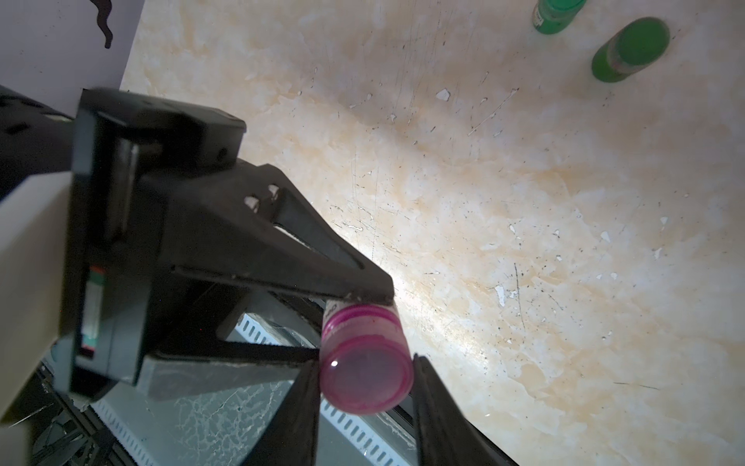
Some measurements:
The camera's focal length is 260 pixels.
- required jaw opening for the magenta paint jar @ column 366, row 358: 3.2 centimetres.
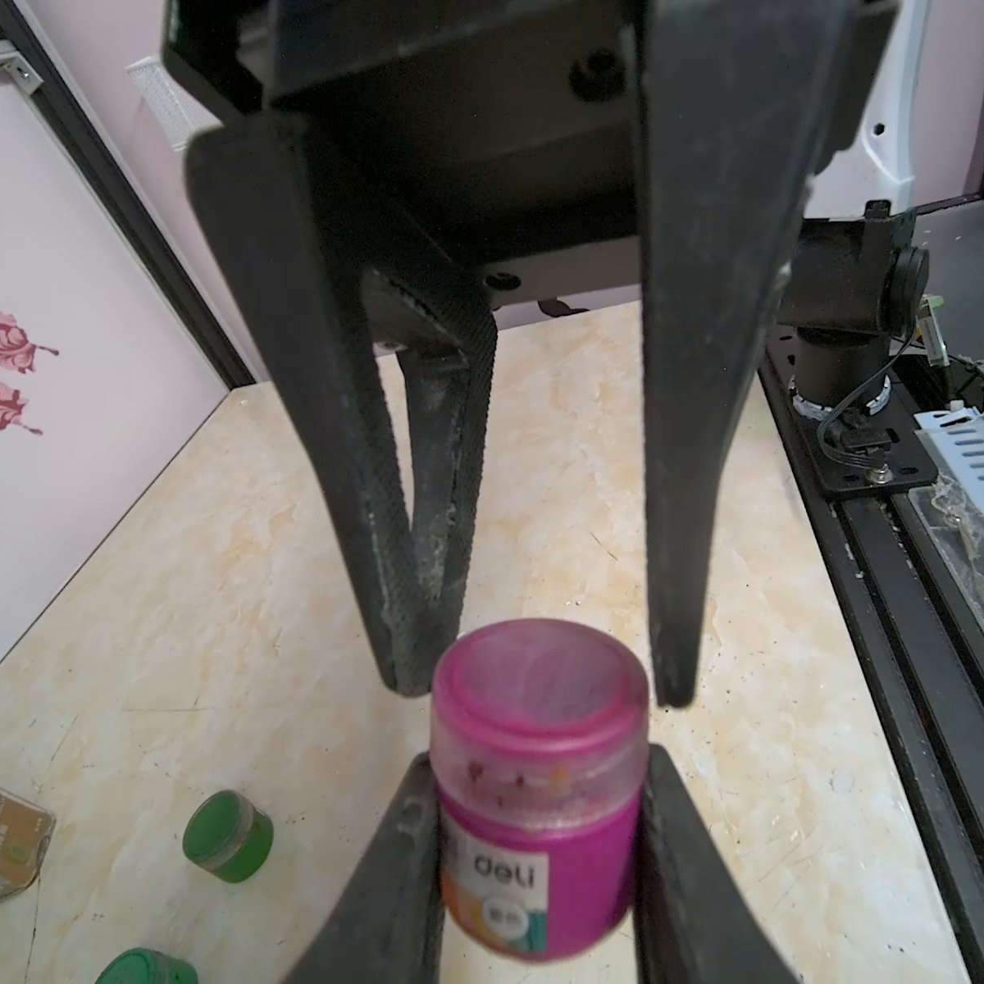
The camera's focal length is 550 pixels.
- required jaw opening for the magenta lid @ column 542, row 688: 3.0 centimetres.
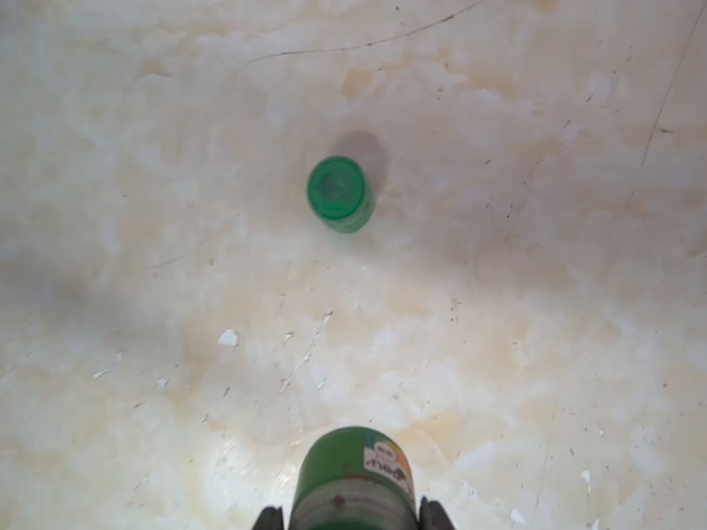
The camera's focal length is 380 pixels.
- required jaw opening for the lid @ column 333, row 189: 3.1 centimetres.
